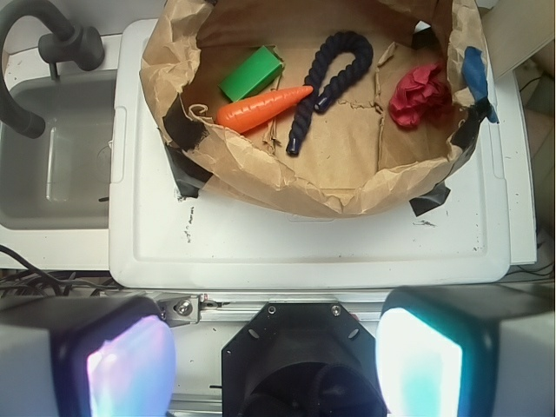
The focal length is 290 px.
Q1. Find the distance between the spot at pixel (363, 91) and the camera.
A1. Depth: 11.1 inches.

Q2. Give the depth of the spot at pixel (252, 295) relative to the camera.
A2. About 10.8 inches from the camera.

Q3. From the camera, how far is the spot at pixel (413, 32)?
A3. 10.9 inches from the camera.

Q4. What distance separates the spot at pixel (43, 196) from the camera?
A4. It's about 12.8 inches away.

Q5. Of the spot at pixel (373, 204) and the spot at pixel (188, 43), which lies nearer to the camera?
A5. Pretty sure it's the spot at pixel (373, 204).

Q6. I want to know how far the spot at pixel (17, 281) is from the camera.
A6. 11.6 inches or so.

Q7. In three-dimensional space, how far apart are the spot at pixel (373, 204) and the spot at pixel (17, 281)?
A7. approx 14.5 inches

